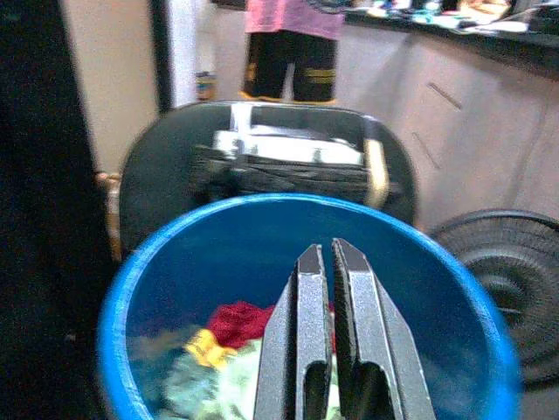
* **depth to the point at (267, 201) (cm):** 40.7
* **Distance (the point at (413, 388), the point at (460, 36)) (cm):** 145.7
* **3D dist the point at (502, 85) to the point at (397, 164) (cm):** 68.0
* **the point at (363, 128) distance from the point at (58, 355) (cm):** 46.6
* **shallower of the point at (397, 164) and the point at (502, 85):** point at (397, 164)
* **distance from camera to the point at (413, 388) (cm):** 6.5
